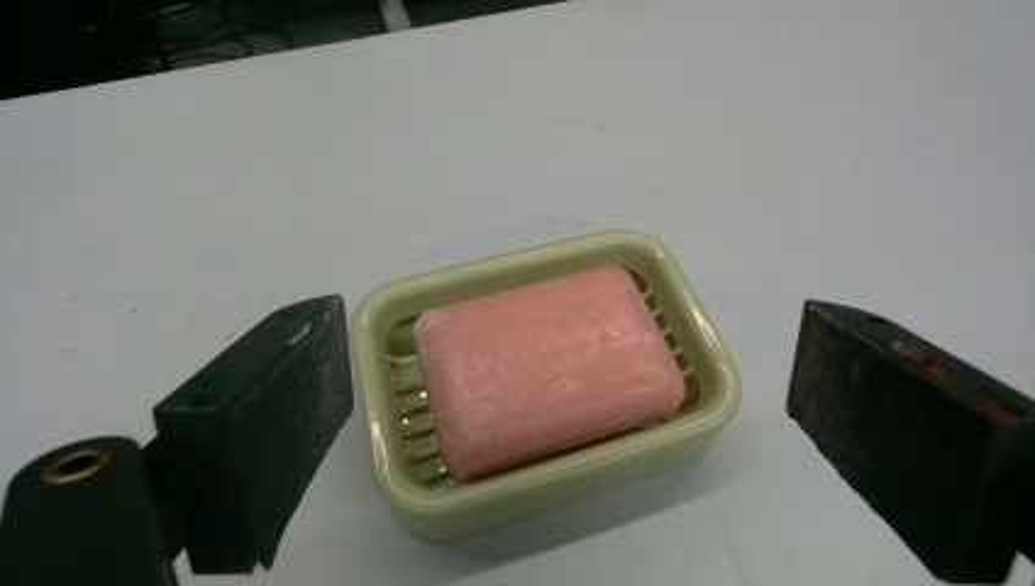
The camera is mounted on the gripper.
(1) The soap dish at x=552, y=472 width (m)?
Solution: 0.119 m
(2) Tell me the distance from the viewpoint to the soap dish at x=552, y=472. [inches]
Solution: 6.1 in
